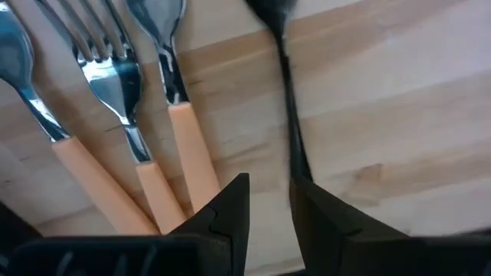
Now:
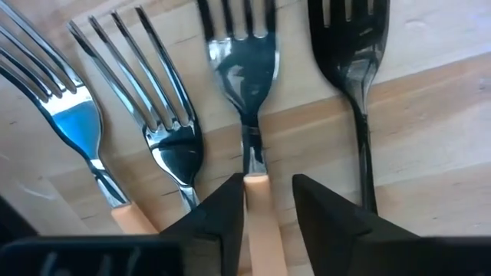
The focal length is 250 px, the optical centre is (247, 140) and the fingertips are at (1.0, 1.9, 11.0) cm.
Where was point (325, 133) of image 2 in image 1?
[255, 68]
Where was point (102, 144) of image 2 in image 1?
[37, 76]
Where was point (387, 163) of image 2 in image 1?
[308, 97]
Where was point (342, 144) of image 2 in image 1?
[269, 79]
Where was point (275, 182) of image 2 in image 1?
[208, 114]
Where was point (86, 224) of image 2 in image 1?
[25, 165]
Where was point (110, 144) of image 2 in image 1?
[46, 77]
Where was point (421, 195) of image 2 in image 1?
[337, 125]
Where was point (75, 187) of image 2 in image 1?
[10, 124]
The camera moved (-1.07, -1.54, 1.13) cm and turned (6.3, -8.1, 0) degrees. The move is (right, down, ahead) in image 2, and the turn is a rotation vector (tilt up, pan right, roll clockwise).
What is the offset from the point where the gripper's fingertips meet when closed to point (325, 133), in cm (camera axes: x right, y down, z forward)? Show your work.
Same point in image 1: (255, 68)
Lens distortion: small
Without the rotation = (255, 68) rotated by (-6.3, 8.1, 0) degrees = (290, 96)
Disparity in y = 96 - 133 = -37 px
Pixels from centre = 96 - 140 = -44 px
Depth = (focal length * move down - pixels from centre * move ahead) / disparity = (250 * (-1.54) - (-44) * 1.13) / (-37) = (-385 - (-49.72)) / (-37) = -335.28 / (-37) = 9.1 cm
Right of the camera = (x - centre x) * depth / focal length = (325 - 247) * 9.1 / 250 = 2.8 cm
Down from the camera = (y - centre y) * depth / focal length = (133 - 140) * 9.1 / 250 = -0.3 cm
From the fingertips = (right, down, depth) - fingertips = (2.8, -0.3, 9.1) - (1.0, 1.9, 11.0) = (1.8, -2.2, -1.9) cm
Is that point where the fingertips would close? no
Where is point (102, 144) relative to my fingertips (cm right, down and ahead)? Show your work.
Same point in image 1: (37, 76)
Lens distortion: small
Without the rotation = (37, 76) rotated by (-6.3, 8.1, 0) degrees = (95, 109)
Disparity in y = 109 - 144 = -35 px
Pixels from centre = 109 - 140 = -31 px
Depth = (focal length * move down - pixels from centre * move ahead) / disparity = (250 * (-1.54) - (-31) * 1.13) / (-35) = (-385 - (-35.03)) / (-35) = -349.97 / (-35) = 10.0 cm
Right of the camera = (x - centre x) * depth / focal length = (102 - 247) * 10.0 / 250 = -5.8 cm
Down from the camera = (y - centre y) * depth / focal length = (144 - 140) * 10.0 / 250 = 0.2 cm
From the fingertips = (right, down, depth) - fingertips = (-5.8, 0.2, 10.0) - (1.0, 1.9, 11.0) = (-6.8, -1.7, -1.0) cm
Is that point where the fingertips would close? no
